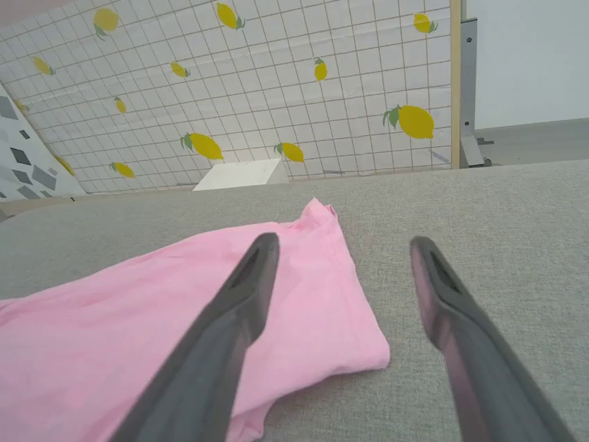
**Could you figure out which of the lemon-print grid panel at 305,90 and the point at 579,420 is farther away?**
The lemon-print grid panel at 305,90

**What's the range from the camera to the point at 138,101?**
96.6cm

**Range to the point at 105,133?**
107.6cm

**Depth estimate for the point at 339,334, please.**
20.2cm

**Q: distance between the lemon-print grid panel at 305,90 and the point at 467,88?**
41.8cm

